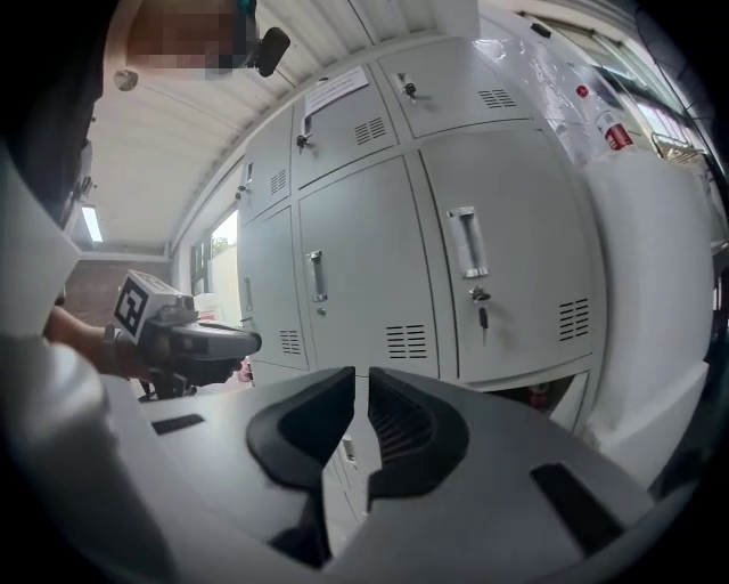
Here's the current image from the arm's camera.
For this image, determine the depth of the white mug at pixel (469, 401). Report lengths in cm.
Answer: No white mug in view
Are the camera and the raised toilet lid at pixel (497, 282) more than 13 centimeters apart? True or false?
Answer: Not in this picture
Locate a key and estimate the distance from the camera (cm).
Answer: (482, 322), 19.6 centimeters
Locate any grey lockers and estimate the distance from the camera (cm).
Answer: (366, 251), 31.8 centimeters
What distance separates point (471, 205) from point (343, 197) (cm)?
Answer: 24.4 centimeters
Is point (521, 302) nearer to the point the photo was taken from than point (205, 283)? True or false?
Answer: True
